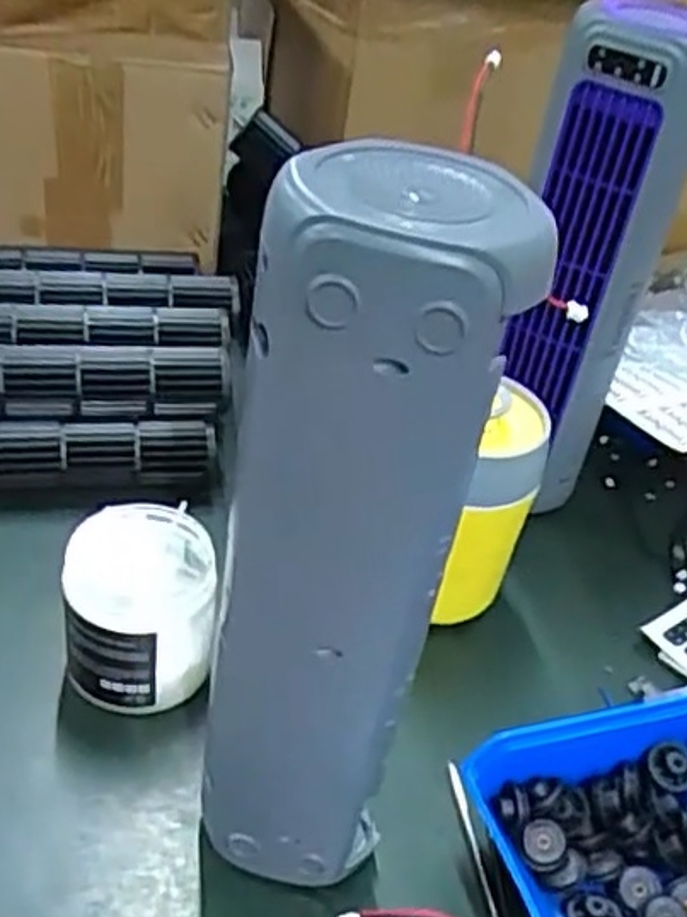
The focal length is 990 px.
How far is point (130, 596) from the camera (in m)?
0.47
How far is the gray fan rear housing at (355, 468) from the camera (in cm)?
37.5
